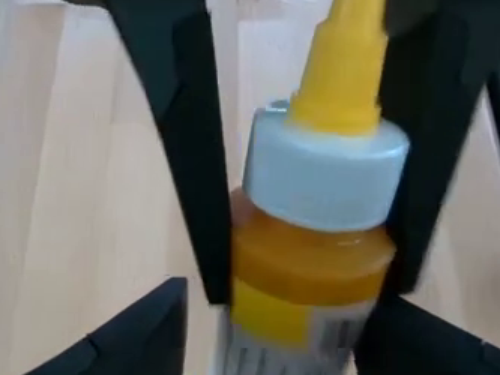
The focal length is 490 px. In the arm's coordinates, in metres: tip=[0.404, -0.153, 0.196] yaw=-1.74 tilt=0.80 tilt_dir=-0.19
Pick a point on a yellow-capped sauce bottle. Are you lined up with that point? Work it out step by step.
Yellow-capped sauce bottle: at (316, 242)
Going straight down, the gripper lands at: (267, 299)
Offset right in the picture ≈ 0.006 m
Offset up in the picture ≈ 0.002 m
Picture right, in the arm's axes = (cos(yaw), sin(yaw)) = (cos(-1.74), sin(-1.74)) = (-0.168, -0.986)
Picture up, in the arm's axes = (-sin(yaw), cos(yaw)) = (0.986, -0.168)
Move = offset right × picture right + offset up × picture up = 0.006 × (-0.168, -0.986) + 0.002 × (0.986, -0.168) = (0.001, -0.006) m
Target = tip + move = (0.404, -0.153) + (0.001, -0.006) = (0.405, -0.159) m
Length of the move = √(0.001² + (-0.006)²) = 0.006 m
Lined up (within 0.02 m)? 0.006 < 0.02, so yes
